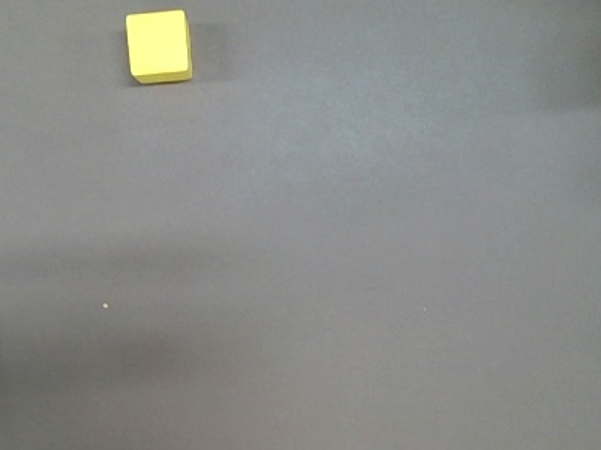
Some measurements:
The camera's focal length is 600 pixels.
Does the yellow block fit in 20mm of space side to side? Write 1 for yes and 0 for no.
0
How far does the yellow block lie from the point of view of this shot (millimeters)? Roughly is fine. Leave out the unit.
496
